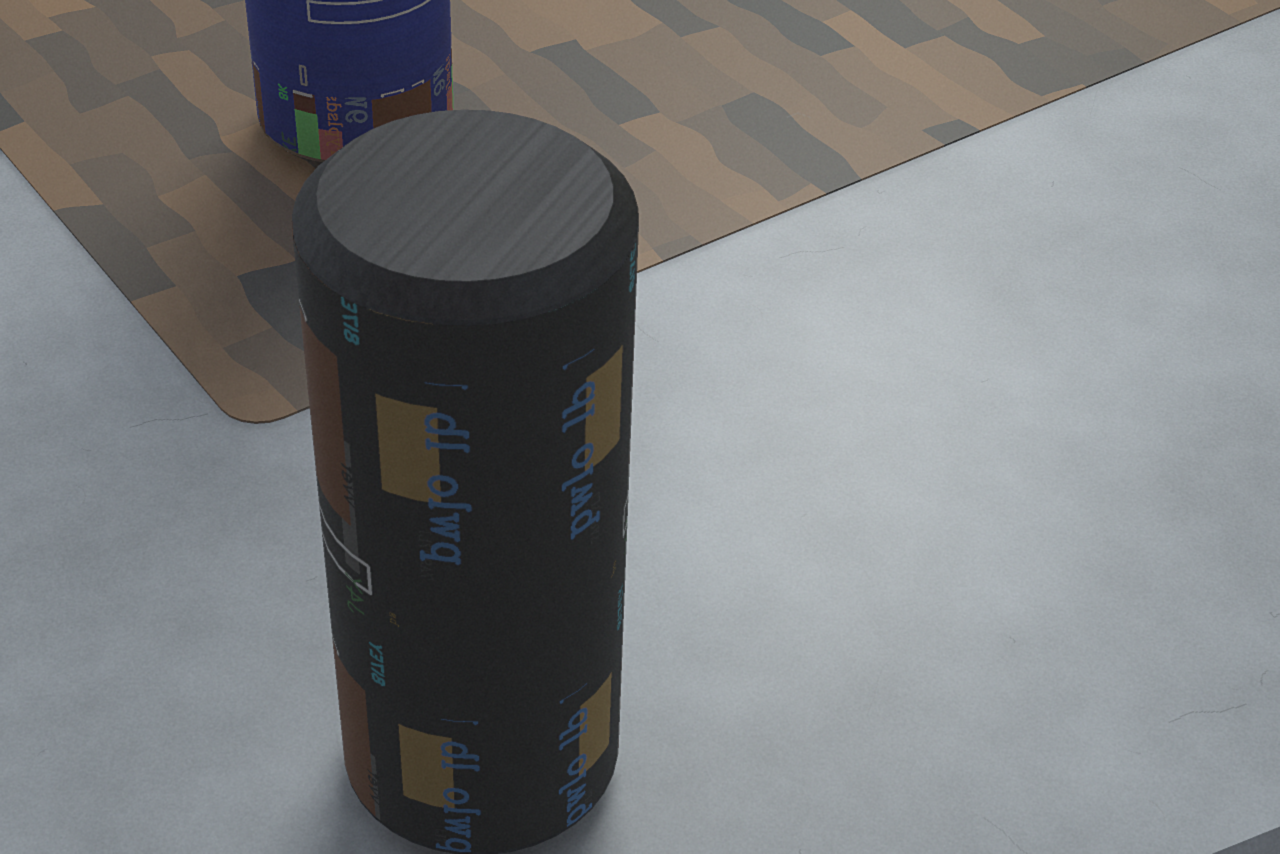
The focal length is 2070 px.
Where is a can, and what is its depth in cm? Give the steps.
Location: (472, 467)
Opposite edges: (317, 481), (628, 481)
Size in the image = 628 - 317 = 311 px
Actual size ~ 5.1 cm
Depth = focal length * actual size / size in the image = 2070 * 5.1 / 311 = 33.9 cm
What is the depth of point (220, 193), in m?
0.540
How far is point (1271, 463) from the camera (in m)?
0.475
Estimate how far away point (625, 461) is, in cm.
34.2
